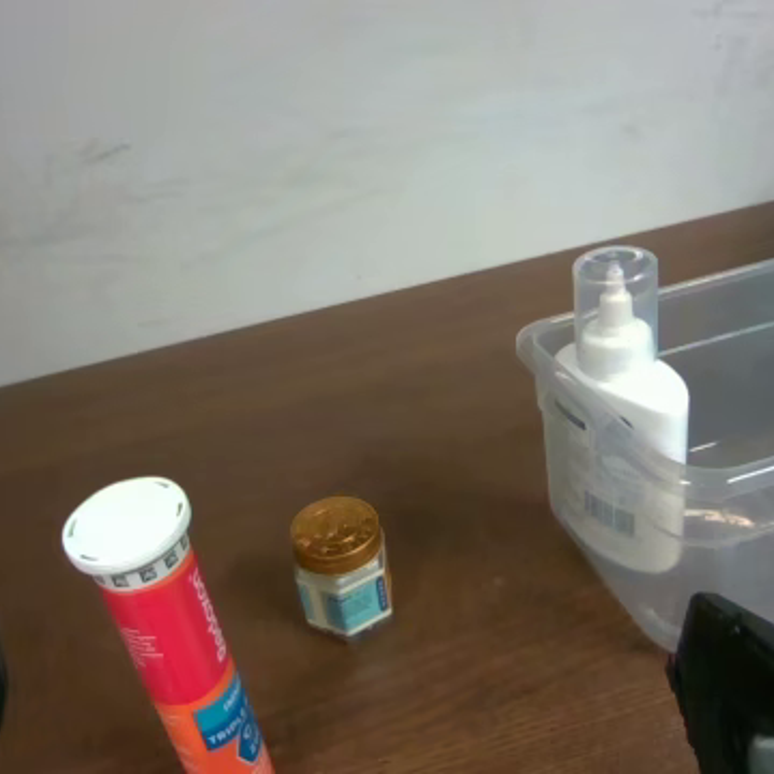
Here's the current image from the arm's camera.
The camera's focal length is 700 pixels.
Someone wants to drag the small amber jar to the white cap @ (x=132, y=519). Do they drag it right or left in the picture?
left
Getting the white cap @ (x=132, y=519) to the white bottle means moving it which way on screen, right or left?
right
So to get the white bottle to the white cap @ (x=132, y=519), are we moving it closer to the camera or farther from the camera?
closer
The white cap @ (x=132, y=519) is fixed in place. Closer to the camera or farther from it: which way does the small amber jar have to go to reach it?
closer
